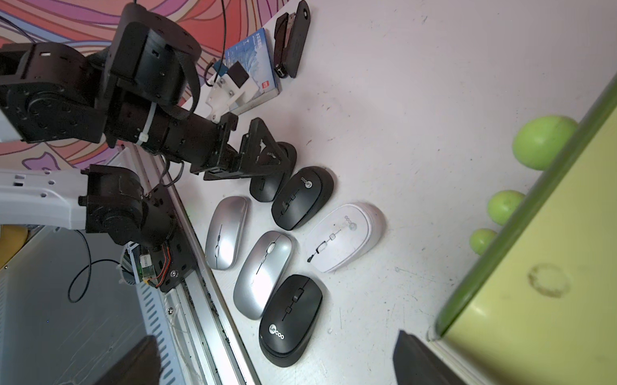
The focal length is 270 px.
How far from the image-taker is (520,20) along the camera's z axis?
1.343ft

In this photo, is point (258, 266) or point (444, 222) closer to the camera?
point (444, 222)

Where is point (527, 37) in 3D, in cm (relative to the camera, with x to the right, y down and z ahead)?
(28.7, -19.1, 39.5)

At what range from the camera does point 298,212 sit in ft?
1.223

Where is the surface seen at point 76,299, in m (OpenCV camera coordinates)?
(-0.435, 0.188, 0.460)

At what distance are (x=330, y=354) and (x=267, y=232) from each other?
164mm

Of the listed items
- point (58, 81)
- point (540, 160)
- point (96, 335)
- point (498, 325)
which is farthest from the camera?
point (96, 335)

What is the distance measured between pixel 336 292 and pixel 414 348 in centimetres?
25.5

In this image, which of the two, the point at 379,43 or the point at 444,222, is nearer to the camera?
the point at 444,222

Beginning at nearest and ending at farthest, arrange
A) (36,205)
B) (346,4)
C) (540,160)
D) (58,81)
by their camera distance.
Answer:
(540,160) → (58,81) → (36,205) → (346,4)

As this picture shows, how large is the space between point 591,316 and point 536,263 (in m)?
0.017

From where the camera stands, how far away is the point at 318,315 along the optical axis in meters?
0.323

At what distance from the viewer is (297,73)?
0.517 meters

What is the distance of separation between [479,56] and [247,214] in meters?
0.393

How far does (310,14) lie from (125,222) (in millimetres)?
518

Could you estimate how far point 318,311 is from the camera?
31.8 cm

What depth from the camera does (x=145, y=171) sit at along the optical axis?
0.549 metres

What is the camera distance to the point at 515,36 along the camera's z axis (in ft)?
1.315

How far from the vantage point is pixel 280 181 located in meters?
0.407

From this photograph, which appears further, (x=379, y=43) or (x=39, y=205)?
(x=379, y=43)

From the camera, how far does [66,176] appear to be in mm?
321

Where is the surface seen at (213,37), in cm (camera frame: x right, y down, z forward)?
(-22.9, -34.3, 62.8)

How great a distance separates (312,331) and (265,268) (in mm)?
94
